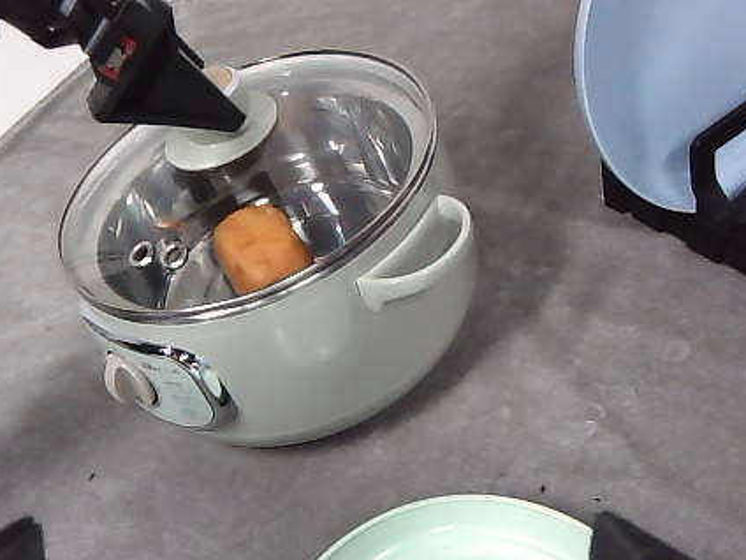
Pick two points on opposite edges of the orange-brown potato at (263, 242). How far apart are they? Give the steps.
True size ≈ 5.1 cm
Edge pixels: (219, 265), (290, 229)
Apparent size = sqrt((290 - 219)^2 + (265 - 229)^2) = 80 px
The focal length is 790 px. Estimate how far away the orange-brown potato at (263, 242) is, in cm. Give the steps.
Distance from the camera = focal length * true size / apparent size = 790 * 5.1 / 80 = 50.4 cm
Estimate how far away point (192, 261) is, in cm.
54.8
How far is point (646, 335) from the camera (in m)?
0.47
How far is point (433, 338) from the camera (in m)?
0.46
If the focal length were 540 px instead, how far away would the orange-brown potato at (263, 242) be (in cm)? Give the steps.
Distance from the camera = focal length * true size / apparent size = 540 * 5.1 / 80 = 34.4 cm
